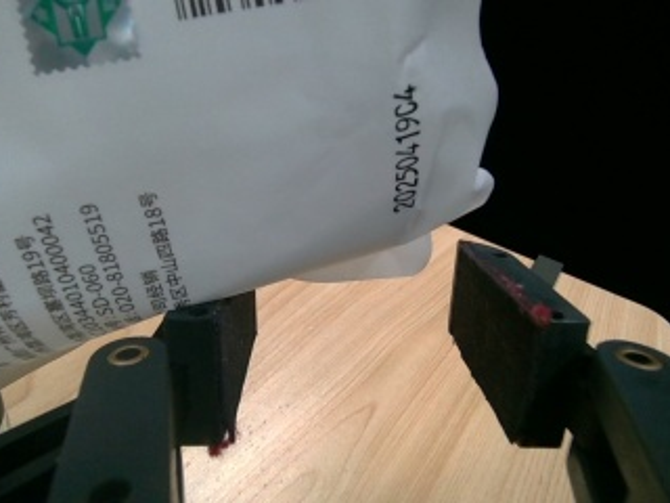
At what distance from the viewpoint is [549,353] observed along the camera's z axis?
74mm

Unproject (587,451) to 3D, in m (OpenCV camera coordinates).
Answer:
(0.039, 0.031, 0.073)

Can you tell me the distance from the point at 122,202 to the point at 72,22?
29mm

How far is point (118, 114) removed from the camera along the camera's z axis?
6.8cm

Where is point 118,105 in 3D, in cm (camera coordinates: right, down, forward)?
(-3.3, -2.2, 6.6)

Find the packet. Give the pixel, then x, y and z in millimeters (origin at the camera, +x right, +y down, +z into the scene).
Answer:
(183, 135), at (-20, -16, 60)

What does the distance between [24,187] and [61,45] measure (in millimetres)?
24

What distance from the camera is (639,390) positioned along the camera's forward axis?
0.211 ft

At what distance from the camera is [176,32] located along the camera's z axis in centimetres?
5.5

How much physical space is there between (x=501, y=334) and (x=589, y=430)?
0.066 feet

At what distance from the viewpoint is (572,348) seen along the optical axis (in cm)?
7.5

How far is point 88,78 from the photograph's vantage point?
0.070 meters

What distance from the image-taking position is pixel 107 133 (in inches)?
2.83

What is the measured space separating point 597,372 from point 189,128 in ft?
0.229

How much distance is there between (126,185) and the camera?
0.077m
